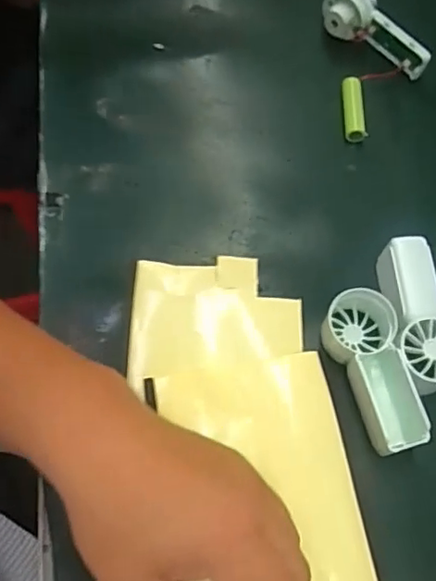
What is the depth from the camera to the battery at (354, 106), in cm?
42.8
